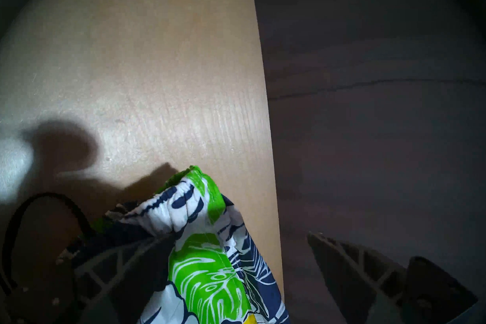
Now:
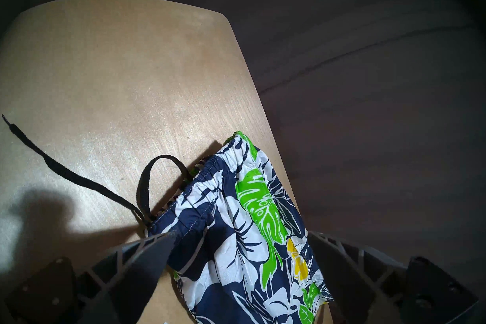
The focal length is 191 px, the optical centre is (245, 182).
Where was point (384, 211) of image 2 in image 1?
hidden
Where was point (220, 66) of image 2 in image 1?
[215, 49]
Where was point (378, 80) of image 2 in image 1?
[421, 122]
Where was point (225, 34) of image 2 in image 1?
[240, 7]
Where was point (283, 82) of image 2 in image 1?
[311, 93]
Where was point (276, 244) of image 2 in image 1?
[225, 323]
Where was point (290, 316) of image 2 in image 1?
out of view
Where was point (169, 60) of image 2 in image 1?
[117, 24]
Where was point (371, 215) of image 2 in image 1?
hidden
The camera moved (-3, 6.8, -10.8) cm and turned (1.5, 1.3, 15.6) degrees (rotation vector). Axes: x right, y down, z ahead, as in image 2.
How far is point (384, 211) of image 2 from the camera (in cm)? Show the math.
In image 1: hidden, so can't triangulate
Estimated depth: about 84.7 cm
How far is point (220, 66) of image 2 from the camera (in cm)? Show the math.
In image 1: (215, 49)
Lens distortion: too large to triangulate
Estimated depth: about 29.7 cm
